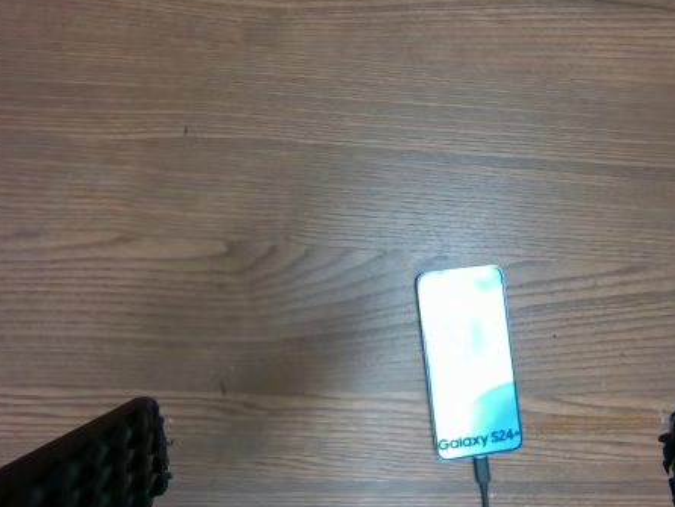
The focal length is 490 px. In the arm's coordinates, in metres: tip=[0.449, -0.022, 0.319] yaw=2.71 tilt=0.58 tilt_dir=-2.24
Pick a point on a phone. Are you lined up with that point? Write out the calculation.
Phone: pixel (463, 301)
Spot straight below the gripper: (342, 333)
Error right in the picture ≈ 0.102 m
Error up in the picture ≈ 0.027 m
Picture right, in the arm's axes = (cos(yaw), sin(yaw)) = (cos(2.71), sin(2.71)) = (-0.908, 0.418)
Picture up, in the arm's axes = (-sin(yaw), cos(yaw)) = (-0.418, -0.908)
Move = error right × picture right + error up × picture up = 0.102 × (-0.908, 0.418) + 0.027 × (-0.418, -0.908) = (-0.104, 0.018) m
New position = tip + move = (0.449, -0.022) + (-0.104, 0.018) = (0.345, -0.004) m
Length of the move = √((-0.104)² + 0.018²) = 0.106 m
Lined up (within 0.02 m)? 0.106 ≥ 0.02, so no
